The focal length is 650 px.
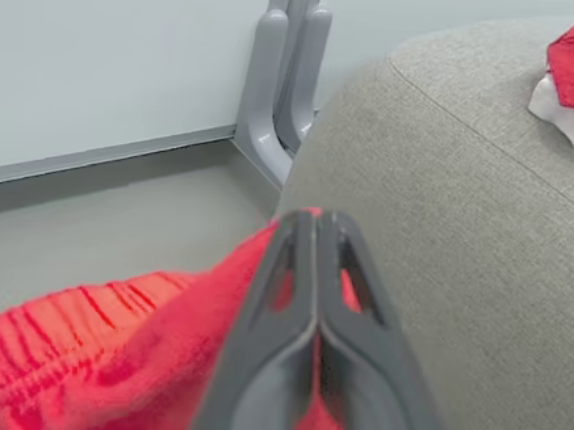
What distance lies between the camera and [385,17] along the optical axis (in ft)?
2.709

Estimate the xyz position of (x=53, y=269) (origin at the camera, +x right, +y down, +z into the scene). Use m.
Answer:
(-0.228, 0.053, 0.631)

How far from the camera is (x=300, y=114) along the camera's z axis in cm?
80.3

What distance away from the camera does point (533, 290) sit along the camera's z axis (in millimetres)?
382

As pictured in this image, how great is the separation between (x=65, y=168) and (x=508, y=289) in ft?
1.548

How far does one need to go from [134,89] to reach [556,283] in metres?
0.455

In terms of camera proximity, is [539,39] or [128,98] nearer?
[539,39]

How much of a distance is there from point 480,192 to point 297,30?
40.5cm

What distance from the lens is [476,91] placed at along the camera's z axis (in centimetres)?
44.2

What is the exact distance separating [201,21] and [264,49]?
9.1cm

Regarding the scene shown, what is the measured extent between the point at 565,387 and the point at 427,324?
0.097 metres

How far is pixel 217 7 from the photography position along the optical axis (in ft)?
2.146

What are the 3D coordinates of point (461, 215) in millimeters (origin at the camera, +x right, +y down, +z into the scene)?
(113, 0, 414)

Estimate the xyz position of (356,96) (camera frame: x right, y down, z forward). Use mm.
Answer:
(53, -90, 485)

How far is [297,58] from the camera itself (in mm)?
759

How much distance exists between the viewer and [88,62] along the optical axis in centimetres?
60.5

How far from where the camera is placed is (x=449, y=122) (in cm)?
43.4

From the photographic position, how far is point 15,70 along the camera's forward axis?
0.566m

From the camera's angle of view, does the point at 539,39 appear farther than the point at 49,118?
No

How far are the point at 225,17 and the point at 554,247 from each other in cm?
43.1

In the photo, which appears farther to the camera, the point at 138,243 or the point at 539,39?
the point at 138,243
